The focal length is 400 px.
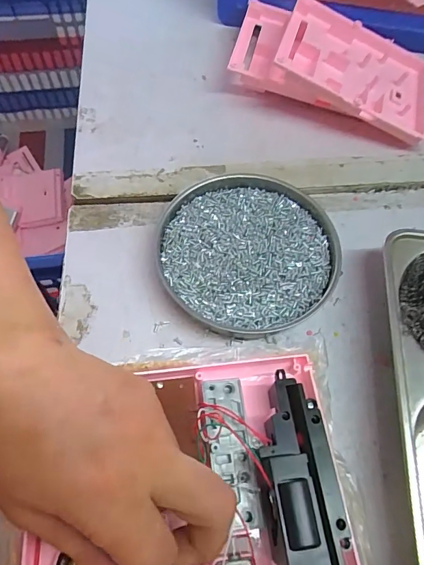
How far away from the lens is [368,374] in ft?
0.946

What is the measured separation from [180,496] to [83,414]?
0.052 m

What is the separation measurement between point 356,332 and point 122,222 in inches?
8.09

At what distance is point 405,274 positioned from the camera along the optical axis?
0.954 feet

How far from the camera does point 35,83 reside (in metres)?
1.173

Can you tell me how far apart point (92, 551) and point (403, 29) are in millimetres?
539

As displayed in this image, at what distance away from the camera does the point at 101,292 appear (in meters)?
0.307

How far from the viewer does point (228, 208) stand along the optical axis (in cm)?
32.8

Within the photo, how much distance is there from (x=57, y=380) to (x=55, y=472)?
3.9cm

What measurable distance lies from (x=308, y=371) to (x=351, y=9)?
1.361ft

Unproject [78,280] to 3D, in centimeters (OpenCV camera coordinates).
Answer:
(-10.2, -0.2, 31.1)

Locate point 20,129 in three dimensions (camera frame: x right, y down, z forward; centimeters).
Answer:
(-61.2, -48.7, 129.1)

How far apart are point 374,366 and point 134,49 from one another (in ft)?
1.338

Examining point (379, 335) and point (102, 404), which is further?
point (379, 335)

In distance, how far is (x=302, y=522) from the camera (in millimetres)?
184

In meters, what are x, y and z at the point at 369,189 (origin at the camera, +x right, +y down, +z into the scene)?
(0.140, -0.082, 0.359)

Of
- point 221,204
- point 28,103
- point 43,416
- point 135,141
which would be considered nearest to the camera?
point 43,416

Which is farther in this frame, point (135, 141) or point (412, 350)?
point (135, 141)

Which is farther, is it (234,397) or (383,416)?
(383,416)

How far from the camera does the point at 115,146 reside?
1.210 ft

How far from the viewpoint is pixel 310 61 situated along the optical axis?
1.314 ft

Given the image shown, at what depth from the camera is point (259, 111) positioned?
15.69 inches

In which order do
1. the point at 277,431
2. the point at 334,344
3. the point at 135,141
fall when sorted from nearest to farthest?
the point at 277,431 → the point at 334,344 → the point at 135,141
